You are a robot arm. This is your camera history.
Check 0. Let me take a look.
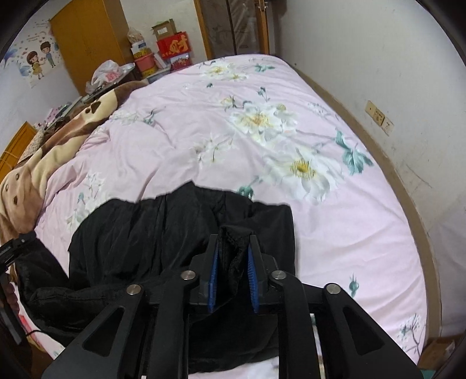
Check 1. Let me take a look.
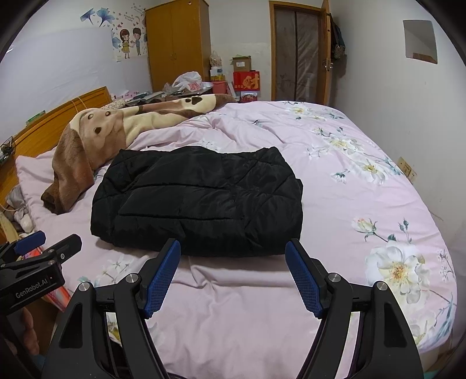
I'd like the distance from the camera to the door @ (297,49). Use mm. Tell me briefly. About 2140mm.
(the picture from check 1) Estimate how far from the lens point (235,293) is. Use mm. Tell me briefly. Depth: 293mm.
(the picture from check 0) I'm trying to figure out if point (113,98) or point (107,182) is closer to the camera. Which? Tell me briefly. point (107,182)
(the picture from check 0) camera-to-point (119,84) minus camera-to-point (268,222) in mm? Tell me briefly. Around 980mm, I think.
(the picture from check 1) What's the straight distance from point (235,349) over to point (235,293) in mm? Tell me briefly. Looks like 109mm.
